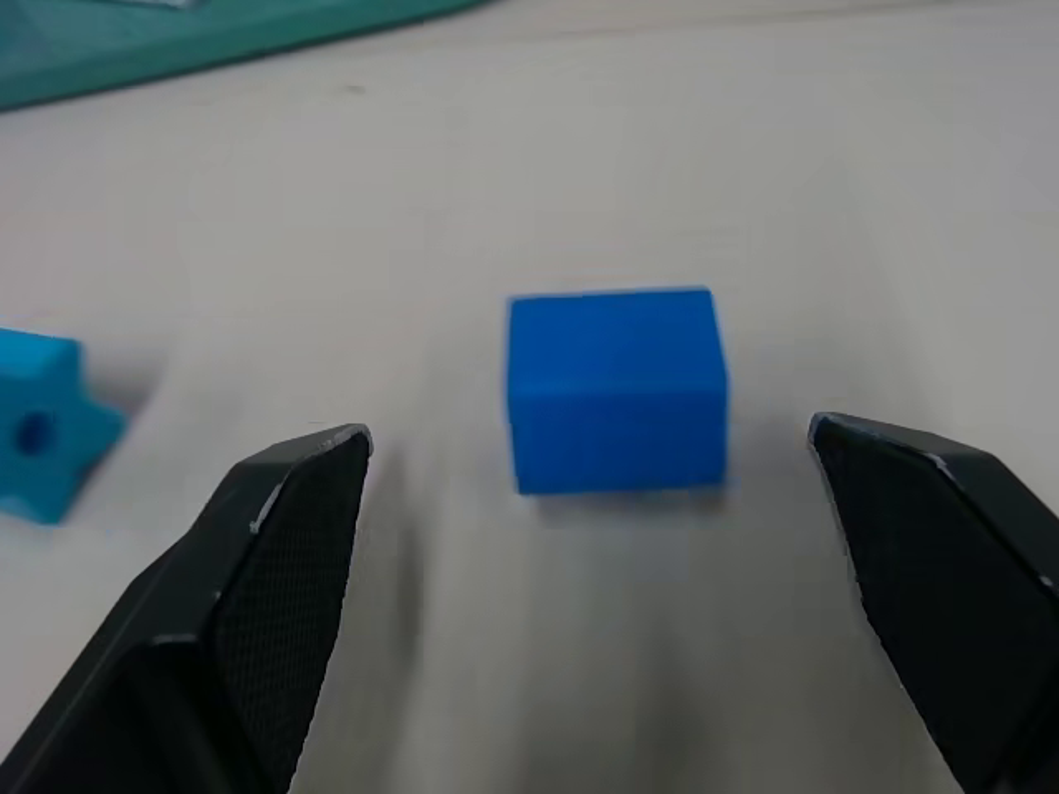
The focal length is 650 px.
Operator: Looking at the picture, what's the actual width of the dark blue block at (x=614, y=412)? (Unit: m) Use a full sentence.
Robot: A gripper closing on the dark blue block at (x=614, y=412) needs an opening of about 0.029 metres.
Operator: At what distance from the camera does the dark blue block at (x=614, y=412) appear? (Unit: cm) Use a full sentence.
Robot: The dark blue block at (x=614, y=412) lies at roughly 8.8 centimetres from the camera.
